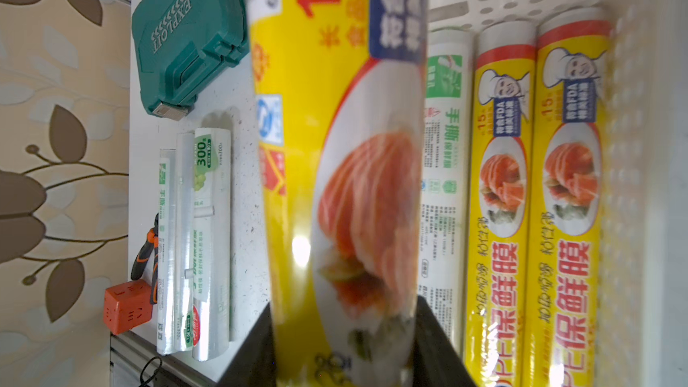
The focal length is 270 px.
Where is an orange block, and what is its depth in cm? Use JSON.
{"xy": [127, 297], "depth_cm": 50.1}
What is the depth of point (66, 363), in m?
0.561
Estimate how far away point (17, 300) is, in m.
0.510
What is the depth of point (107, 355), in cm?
61.6
